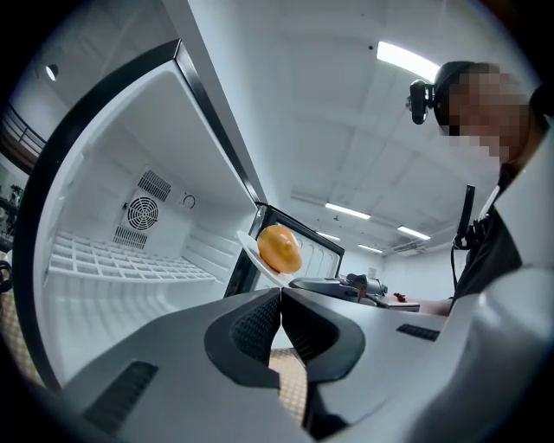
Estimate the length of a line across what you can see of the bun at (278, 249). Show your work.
True size ≈ 6.9 cm
Endpoints: (258, 249), (300, 249)
Apparent size = 300 − 258 = 42 px
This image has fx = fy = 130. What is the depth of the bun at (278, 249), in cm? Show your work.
Depth = focal length × true size / apparent size = 130 × 6.9 / 42 = 21.4 cm
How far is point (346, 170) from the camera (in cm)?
286.4
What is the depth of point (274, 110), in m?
1.66
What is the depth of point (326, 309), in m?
0.07
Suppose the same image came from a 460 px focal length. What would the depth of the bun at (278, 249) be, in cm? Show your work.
Depth = focal length × true size / apparent size = 460 × 6.9 / 42 = 75.6 cm
